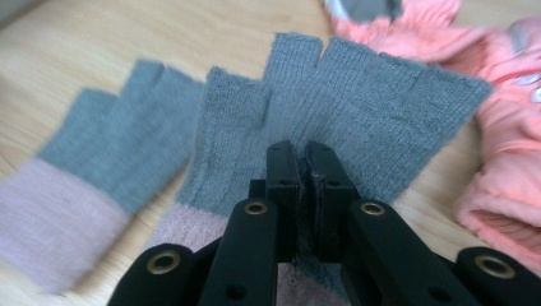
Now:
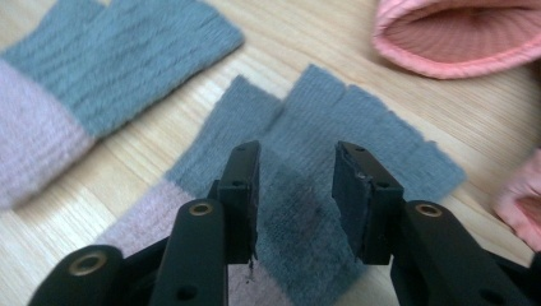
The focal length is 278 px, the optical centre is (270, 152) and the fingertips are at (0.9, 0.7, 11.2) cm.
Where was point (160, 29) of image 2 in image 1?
[168, 112]
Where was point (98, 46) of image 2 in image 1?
[120, 135]
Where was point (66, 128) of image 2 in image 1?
[109, 211]
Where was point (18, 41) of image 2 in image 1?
[49, 140]
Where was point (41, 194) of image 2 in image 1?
[93, 271]
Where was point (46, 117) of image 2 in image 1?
[91, 205]
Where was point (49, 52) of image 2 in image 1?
[78, 147]
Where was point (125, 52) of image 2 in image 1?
[144, 137]
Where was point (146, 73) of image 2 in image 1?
[164, 152]
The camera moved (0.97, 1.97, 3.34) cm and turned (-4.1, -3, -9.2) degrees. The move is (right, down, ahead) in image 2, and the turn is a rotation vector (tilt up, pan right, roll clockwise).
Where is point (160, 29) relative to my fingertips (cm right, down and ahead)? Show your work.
Match in image 1: (168, 112)
Lens distortion: small
With the camera's turn undone = (168, 112) rotated by (4.1, 3, 9.2) degrees = (192, 78)
Parallax in y = 78 - 29 = 49 px
Pixels from centre = 78 - 152 = -74 px
Depth = (focal length * move down - pixels from centre * move ahead) / parallax = (278 * 1.97 - (-74) * 3.34) / 49 = (547.66 - (-247.16)) / 49 = 794.82 / 49 = 16.2 cm
Right of the camera = (x - centre x) * depth / focal length = (160 - 270) * 16.2 / 278 = -6.4 cm
Down from the camera = (y - centre y) * depth / focal length = (29 - 152) * 16.2 / 278 = -7.2 cm
Offset = (right, down, depth) - fingertips = (-6.4, -7.2, 16.2) - (0.9, 0.7, 11.2) = (-7.3, -7.9, 5.0) cm
Would closing now pinch that exact spot? no
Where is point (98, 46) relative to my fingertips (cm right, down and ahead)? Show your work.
Match in image 1: (120, 135)
Lens distortion: small
With the camera's turn undone = (120, 135) rotated by (4.1, 3, 9.2) degrees = (143, 93)
Parallax in y = 93 - 46 = 47 px
Pixels from centre = 93 - 152 = -59 px
Depth = (focal length * move down - pixels from centre * move ahead) / parallax = (278 * 1.97 - (-59) * 3.34) / 47 = (547.66 - (-197.06)) / 47 = 744.72 / 47 = 15.8 cm
Right of the camera = (x - centre x) * depth / focal length = (98 - 270) * 15.8 / 278 = -9.8 cm
Down from the camera = (y - centre y) * depth / focal length = (46 - 152) * 15.8 / 278 = -6.0 cm
Offset = (right, down, depth) - fingertips = (-9.8, -6.0, 15.8) - (0.9, 0.7, 11.2) = (-10.7, -6.7, 4.6) cm
Would closing now pinch that exact spot? no
